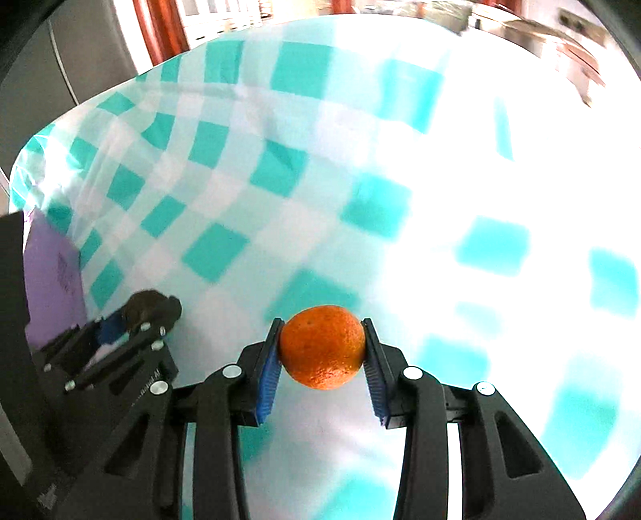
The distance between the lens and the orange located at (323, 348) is 9.5 centimeters.
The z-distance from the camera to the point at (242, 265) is 20.7 centimeters.
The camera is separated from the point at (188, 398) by 6.5 centimeters.
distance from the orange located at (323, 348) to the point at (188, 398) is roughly 5.5 centimeters
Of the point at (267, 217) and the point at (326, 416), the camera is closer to the point at (326, 416).
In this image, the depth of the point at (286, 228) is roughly 22.4 centimeters.
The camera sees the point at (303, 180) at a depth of 23.5 centimeters.
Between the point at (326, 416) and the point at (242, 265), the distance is 13.9 centimeters.
